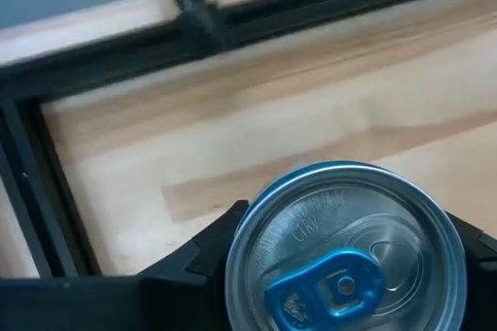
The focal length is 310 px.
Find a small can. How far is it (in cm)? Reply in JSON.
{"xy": [345, 261], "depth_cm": 6.3}
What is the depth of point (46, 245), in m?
0.178
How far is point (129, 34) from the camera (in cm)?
17.2
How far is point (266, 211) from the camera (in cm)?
6.7
